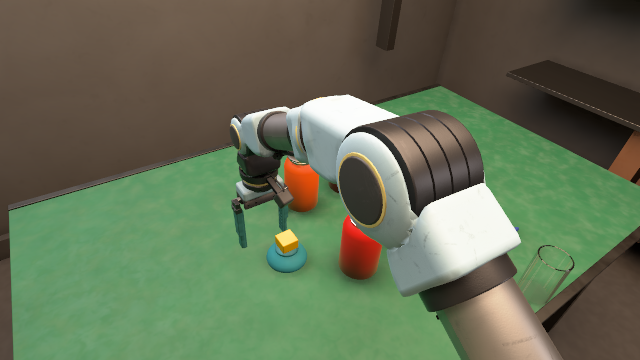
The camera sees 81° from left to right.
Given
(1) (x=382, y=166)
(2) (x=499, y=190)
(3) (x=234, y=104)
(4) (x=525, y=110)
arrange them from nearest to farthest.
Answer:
1. (1) (x=382, y=166)
2. (2) (x=499, y=190)
3. (3) (x=234, y=104)
4. (4) (x=525, y=110)

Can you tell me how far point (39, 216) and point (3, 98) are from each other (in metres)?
0.872

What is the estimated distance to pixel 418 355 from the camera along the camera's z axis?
2.565 ft

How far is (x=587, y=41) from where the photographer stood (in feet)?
7.025

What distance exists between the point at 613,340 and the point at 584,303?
0.189 meters

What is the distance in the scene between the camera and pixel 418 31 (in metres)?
2.699

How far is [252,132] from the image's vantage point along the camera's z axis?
54.0 centimetres

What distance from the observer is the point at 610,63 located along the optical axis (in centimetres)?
208.3

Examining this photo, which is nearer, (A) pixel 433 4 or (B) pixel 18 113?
(B) pixel 18 113

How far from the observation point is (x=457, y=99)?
1748mm

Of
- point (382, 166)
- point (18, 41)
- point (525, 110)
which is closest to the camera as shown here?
point (382, 166)

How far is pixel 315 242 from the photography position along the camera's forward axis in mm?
1013

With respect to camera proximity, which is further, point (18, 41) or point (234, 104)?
point (234, 104)

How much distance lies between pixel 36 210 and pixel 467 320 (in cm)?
120.9

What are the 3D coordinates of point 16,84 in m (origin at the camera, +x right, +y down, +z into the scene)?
(-1.271, -0.400, 1.558)

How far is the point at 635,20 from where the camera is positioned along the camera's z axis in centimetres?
193.4

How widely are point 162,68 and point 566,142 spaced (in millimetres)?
2467

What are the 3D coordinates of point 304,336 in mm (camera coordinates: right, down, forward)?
(-33, 338, 803)

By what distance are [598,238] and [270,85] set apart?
5.825 feet

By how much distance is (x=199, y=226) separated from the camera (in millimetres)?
1039

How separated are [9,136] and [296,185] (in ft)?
4.792

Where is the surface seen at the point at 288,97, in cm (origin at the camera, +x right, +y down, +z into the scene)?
(-20.1, -52.7, 237.6)

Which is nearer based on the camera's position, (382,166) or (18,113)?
(382,166)
